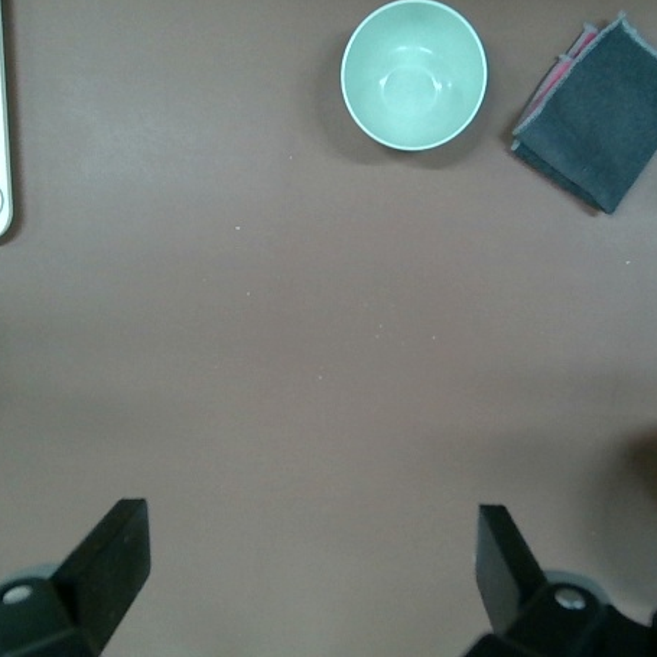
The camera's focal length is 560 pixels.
Find: distance between gripper tips and the bowl near (413, 64).
Options: 202 mm | 138 mm | 296 mm | 435 mm
Answer: 435 mm
